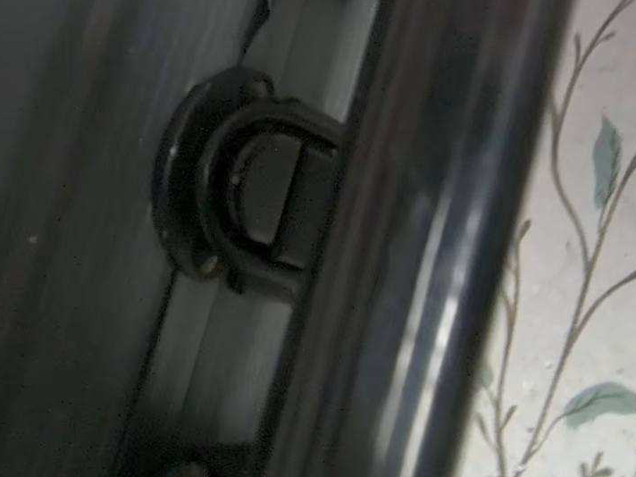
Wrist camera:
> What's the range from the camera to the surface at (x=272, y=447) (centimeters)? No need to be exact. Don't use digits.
five centimetres
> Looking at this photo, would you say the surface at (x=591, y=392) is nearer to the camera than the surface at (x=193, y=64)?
no
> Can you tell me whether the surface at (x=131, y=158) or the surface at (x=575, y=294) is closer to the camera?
the surface at (x=131, y=158)
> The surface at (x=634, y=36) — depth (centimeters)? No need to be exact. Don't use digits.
twenty centimetres
